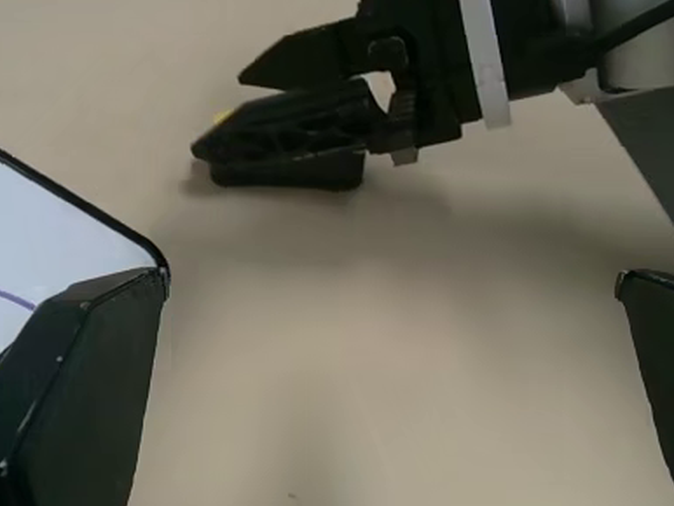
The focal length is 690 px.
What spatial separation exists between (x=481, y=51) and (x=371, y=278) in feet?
0.297

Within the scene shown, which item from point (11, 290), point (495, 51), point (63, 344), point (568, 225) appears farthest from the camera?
point (568, 225)

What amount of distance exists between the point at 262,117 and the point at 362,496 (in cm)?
14.8

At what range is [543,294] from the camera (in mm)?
259

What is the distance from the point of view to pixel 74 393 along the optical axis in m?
0.069

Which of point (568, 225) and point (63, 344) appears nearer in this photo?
point (63, 344)

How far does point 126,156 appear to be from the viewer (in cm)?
31.1

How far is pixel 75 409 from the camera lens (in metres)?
0.069

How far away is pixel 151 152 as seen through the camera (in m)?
0.315

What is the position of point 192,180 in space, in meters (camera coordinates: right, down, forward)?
(-0.063, -0.032, 0.301)

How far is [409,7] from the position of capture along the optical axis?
9.95 inches

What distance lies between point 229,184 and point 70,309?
22.7cm

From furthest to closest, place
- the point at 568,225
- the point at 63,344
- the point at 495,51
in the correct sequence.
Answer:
the point at 568,225, the point at 495,51, the point at 63,344

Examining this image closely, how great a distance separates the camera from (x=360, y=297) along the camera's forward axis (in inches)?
9.92

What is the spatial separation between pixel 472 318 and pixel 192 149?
0.440ft

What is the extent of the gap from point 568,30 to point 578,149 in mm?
99

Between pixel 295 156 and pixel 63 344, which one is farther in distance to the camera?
pixel 295 156

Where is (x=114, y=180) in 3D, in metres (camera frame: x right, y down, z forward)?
(-0.096, -0.031, 0.297)

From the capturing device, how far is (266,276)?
258 millimetres

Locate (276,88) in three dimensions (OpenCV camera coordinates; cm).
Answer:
(-2.6, -7.2, 29.9)

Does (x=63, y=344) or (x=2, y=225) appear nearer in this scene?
(x=63, y=344)

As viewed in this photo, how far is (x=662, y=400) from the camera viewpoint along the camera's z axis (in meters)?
0.091
